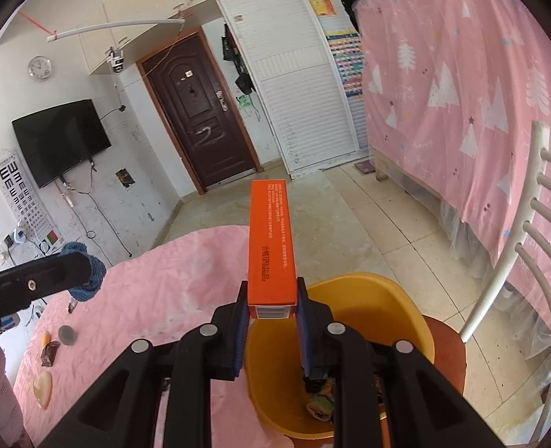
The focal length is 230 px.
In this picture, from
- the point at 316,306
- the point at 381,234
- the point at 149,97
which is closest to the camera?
the point at 316,306

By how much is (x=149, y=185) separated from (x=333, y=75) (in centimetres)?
221.2

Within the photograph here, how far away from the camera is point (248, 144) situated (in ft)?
8.481

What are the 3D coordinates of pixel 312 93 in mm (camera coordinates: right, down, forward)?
(342, -1195, 1793)

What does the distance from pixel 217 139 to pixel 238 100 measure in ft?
1.782

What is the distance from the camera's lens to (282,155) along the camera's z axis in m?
2.100

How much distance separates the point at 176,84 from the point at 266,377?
2.888m

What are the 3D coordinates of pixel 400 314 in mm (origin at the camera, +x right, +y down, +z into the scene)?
(163, 115, 243)

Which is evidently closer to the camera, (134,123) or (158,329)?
(158,329)

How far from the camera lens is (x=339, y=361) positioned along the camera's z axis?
6.2cm

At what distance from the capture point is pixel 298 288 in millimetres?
108

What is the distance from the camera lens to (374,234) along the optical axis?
1242mm

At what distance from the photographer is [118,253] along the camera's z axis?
146.6 cm

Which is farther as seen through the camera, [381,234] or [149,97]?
[149,97]

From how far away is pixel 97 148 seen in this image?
1381mm

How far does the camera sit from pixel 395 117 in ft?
3.623

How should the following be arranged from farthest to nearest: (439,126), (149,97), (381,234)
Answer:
(149,97), (381,234), (439,126)

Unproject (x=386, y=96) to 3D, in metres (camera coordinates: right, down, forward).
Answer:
(0.689, -0.794, 1.112)

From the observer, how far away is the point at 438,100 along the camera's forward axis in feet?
2.391

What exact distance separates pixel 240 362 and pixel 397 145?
1.466 meters

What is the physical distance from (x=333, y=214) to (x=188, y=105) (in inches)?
83.38

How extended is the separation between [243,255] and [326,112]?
2.007 m

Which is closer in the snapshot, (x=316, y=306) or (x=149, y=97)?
(x=316, y=306)
